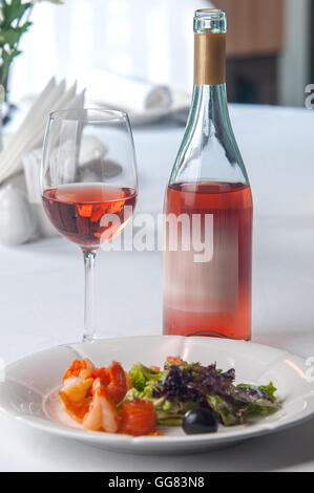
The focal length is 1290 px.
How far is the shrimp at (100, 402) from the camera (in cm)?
96.2
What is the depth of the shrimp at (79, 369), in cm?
103.3
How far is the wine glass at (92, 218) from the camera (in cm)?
114.0
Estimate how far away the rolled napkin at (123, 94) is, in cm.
223.4
